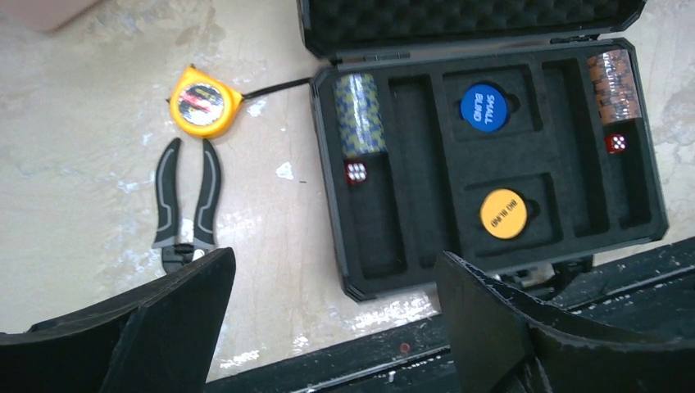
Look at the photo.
Operator: Give the depth of the spot at 640,175 relative to the camera.
Options: 35.3 centimeters | 18.6 centimeters | 9.8 centimeters | 67.2 centimeters
Robot: 35.3 centimeters
Operator: How far does the spot at 187,349 lie from the point of view of this shot?
Options: 10.4 centimeters | 21.3 centimeters | 90.0 centimeters | 43.8 centimeters
Robot: 10.4 centimeters
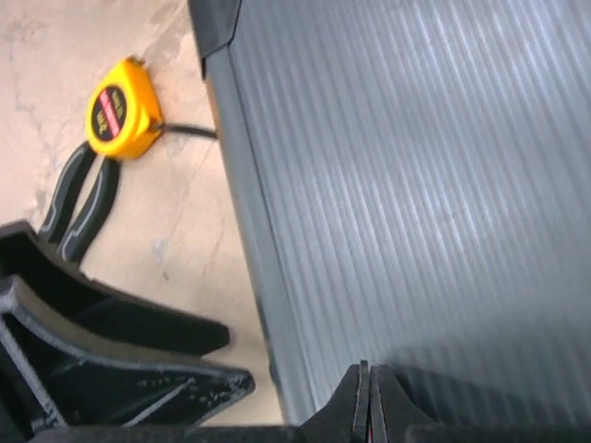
Operator: Give the depth of the spot at 293,67 relative to the camera.
Options: 8.9 centimeters | 18.0 centimeters
Robot: 18.0 centimeters
Operator: How far does the spot at 511,258 lie from the point of view of this shot?
Options: 31.8 centimeters | 13.0 centimeters | 49.8 centimeters | 20.4 centimeters
Robot: 13.0 centimeters
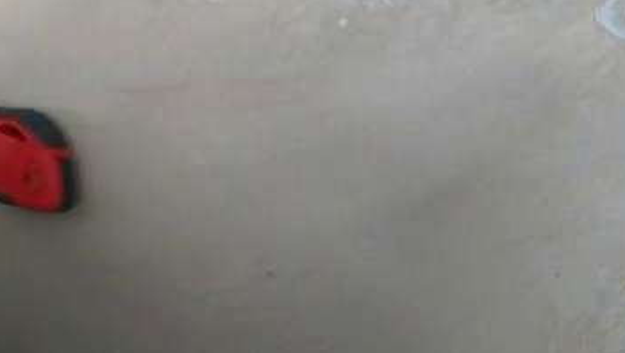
Operator: Give the depth of the spot at 336,70 relative to the camera.
Options: 103.5 centimeters | 53.4 centimeters | 27.5 centimeters
Robot: 27.5 centimeters
Operator: How far does the spot at 227,227 lie from the point of view of this shot?
Options: 29.3 centimeters | 6.1 centimeters | 2.8 centimeters | 13.4 centimeters
Robot: 29.3 centimeters
